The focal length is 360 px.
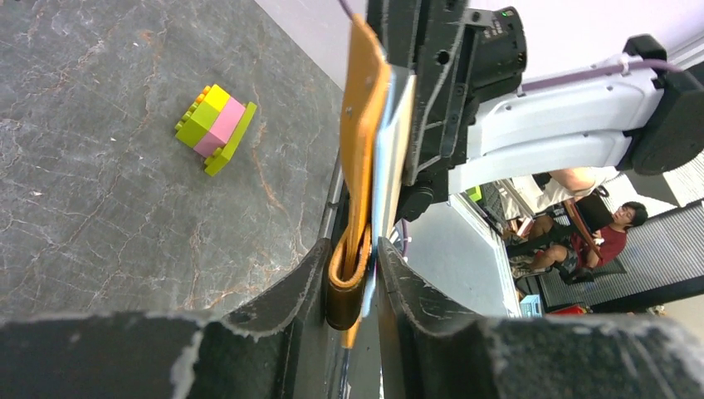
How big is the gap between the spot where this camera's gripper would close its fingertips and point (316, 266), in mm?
43

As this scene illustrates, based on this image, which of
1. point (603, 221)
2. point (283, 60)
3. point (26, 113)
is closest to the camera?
point (26, 113)

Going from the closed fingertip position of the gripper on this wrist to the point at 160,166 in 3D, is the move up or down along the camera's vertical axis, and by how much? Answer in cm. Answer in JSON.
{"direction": "up", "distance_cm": 4.8}

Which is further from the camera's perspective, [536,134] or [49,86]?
[536,134]

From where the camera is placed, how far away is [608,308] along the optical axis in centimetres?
350.6

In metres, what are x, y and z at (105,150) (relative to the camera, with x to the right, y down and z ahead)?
(-0.199, -0.040, 0.280)

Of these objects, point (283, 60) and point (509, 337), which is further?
point (283, 60)

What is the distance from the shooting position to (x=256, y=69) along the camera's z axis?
489 mm

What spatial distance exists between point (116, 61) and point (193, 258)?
0.20 meters

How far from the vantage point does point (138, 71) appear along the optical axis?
33.8cm

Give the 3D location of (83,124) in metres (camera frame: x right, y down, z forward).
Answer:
(-0.214, -0.059, 0.277)

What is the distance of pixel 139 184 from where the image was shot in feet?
0.95

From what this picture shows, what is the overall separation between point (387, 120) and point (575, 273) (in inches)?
151.18

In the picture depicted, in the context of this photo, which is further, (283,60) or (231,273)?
(283,60)

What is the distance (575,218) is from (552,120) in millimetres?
3143

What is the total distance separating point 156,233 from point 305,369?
0.838 feet

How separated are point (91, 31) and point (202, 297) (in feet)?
0.85

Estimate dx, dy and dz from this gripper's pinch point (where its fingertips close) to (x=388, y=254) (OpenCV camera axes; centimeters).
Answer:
(1.2, -0.1, -3.0)

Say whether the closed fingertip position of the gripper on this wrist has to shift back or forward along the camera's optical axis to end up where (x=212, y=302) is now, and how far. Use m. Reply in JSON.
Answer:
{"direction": "forward", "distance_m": 0.141}

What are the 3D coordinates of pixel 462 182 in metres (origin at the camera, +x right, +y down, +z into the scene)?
(0.119, -0.021, 0.412)

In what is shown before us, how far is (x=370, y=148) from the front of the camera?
0.12 metres

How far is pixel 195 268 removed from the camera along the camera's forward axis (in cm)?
29.3

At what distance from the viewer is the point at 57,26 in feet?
0.98

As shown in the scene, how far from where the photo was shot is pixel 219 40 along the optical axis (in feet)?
1.49

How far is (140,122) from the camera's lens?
12.40 inches

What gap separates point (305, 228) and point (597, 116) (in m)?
0.33

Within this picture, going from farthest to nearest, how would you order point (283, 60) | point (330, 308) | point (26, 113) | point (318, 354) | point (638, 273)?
point (638, 273), point (283, 60), point (26, 113), point (330, 308), point (318, 354)
